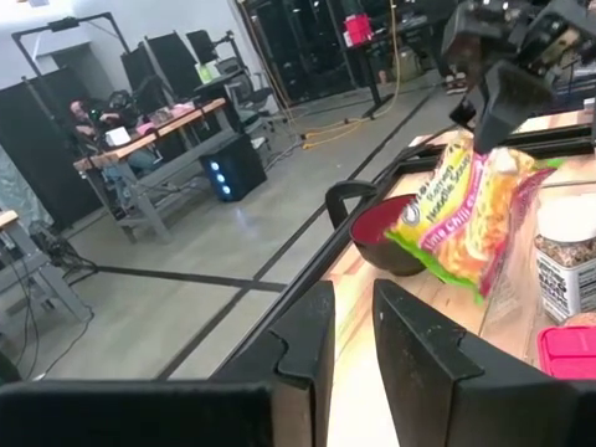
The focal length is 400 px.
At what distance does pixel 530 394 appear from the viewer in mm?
39

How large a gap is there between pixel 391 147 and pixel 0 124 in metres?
4.40

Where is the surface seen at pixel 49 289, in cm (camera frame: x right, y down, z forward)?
(-178.7, 47.9, 297.6)

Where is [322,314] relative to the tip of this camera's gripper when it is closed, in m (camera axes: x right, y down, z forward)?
(-0.012, -0.002, -0.027)

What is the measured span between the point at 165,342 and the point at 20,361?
1161 mm

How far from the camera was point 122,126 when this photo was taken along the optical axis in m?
3.54

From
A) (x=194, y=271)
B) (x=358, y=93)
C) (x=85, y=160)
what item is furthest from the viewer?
(x=358, y=93)

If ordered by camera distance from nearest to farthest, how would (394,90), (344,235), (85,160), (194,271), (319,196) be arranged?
(344,235)
(194,271)
(319,196)
(85,160)
(394,90)

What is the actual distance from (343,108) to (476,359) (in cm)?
553.1

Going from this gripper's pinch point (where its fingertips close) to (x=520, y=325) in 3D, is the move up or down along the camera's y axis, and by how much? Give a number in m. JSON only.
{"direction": "down", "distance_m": 0.073}

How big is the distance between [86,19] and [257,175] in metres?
3.06

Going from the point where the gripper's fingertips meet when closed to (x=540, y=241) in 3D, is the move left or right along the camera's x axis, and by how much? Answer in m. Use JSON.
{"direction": "right", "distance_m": 0.171}

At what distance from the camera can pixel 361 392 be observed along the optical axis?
1.171 ft

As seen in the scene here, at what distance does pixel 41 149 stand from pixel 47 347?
3.17 m

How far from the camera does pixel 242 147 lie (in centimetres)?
397.8

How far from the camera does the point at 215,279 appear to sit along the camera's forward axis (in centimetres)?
265.6

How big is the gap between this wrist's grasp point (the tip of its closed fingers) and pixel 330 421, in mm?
281

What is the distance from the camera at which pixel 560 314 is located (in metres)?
0.31

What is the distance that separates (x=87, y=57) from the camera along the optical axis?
16.571 ft

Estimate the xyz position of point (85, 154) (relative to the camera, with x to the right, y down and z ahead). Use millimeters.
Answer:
(-1828, -593, 3562)

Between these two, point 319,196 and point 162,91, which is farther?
point 162,91

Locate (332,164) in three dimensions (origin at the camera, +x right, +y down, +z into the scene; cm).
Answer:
(32.9, -55.6, 379.8)

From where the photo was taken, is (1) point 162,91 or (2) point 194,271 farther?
(1) point 162,91

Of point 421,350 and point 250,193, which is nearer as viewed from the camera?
point 421,350

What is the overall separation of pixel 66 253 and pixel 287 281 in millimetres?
2416

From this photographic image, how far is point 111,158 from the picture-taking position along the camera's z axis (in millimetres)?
3324

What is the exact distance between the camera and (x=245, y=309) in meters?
2.20
